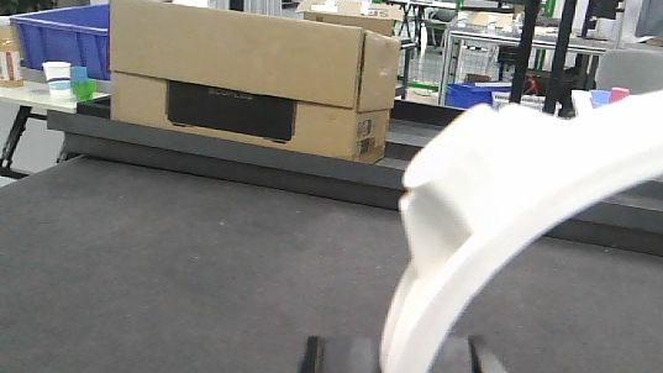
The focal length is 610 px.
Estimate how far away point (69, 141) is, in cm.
111.8
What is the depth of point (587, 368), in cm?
67.6
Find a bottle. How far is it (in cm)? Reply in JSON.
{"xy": [9, 45], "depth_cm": 163.5}
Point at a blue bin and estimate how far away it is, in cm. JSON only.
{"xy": [72, 35], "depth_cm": 168.9}
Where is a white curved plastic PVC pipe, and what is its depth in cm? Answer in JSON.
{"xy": [514, 171], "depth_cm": 8.7}
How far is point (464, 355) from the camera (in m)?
0.105
